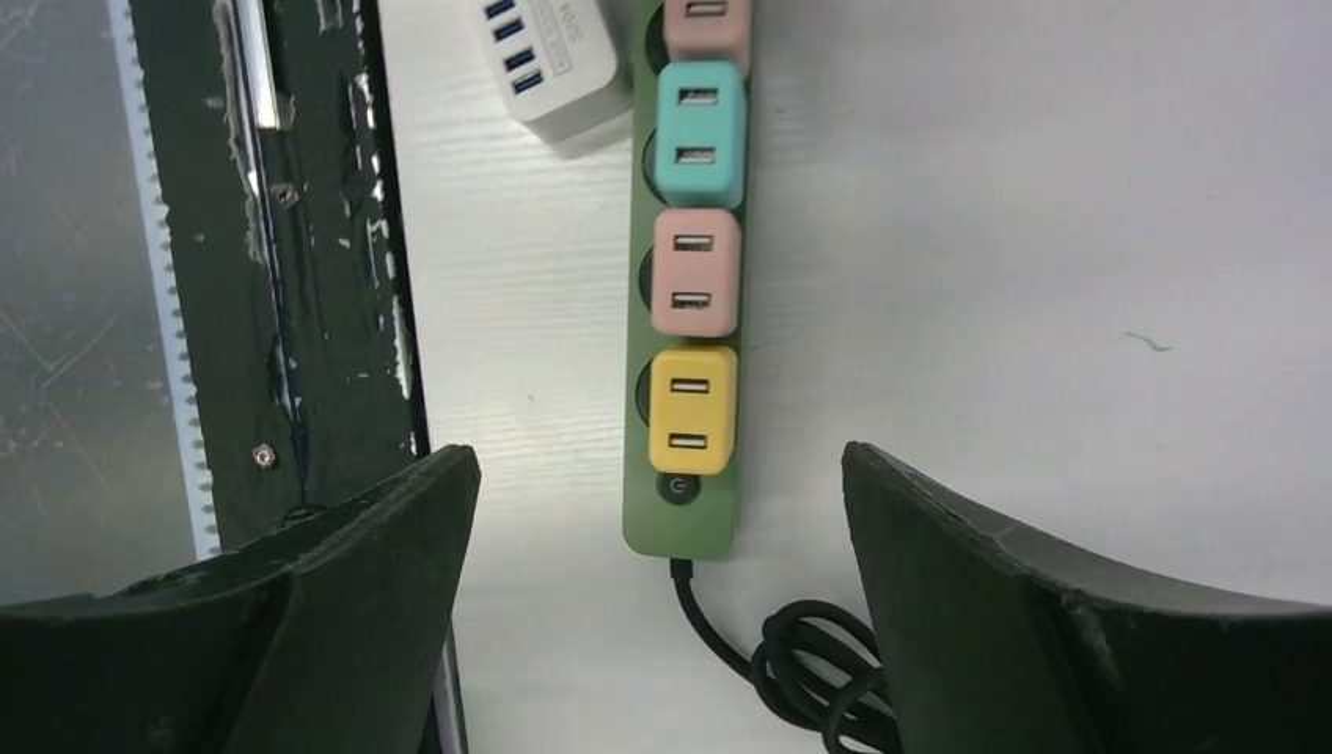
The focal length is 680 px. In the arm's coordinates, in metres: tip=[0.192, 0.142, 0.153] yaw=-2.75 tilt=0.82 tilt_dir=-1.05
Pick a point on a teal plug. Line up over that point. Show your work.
Teal plug: pixel (701, 85)
Going straight down, the gripper lands at: (687, 415)
Gap right in the picture: about 0.003 m
Gap up in the picture: about 0.102 m
Picture right, in the arm's axes = (cos(yaw), sin(yaw)) = (cos(-2.75), sin(-2.75)) = (-0.924, -0.382)
Picture up, in the arm's axes = (-sin(yaw), cos(yaw)) = (0.382, -0.924)
Move = gap right * picture right + gap up * picture up = 0.003 * (-0.924, -0.382) + 0.102 * (0.382, -0.924) = (0.036, -0.095) m
New position = tip + move = (0.192, 0.142) + (0.036, -0.095) = (0.228, 0.047) m
Length of the move = sqrt(0.036^2 + (-0.095)^2) = 0.102 m
Lined up before the move (within 0.02 m)? 0.102 >= 0.02, so no
